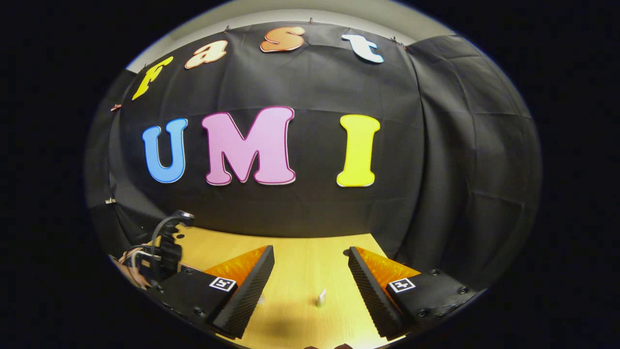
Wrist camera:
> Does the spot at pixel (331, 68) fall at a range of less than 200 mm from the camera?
No.
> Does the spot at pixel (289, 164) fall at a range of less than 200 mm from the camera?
No.
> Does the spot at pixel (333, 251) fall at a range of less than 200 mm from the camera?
No.
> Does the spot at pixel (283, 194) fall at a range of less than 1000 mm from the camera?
Yes.
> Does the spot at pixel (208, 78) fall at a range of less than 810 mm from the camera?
Yes.
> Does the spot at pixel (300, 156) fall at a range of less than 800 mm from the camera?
Yes.
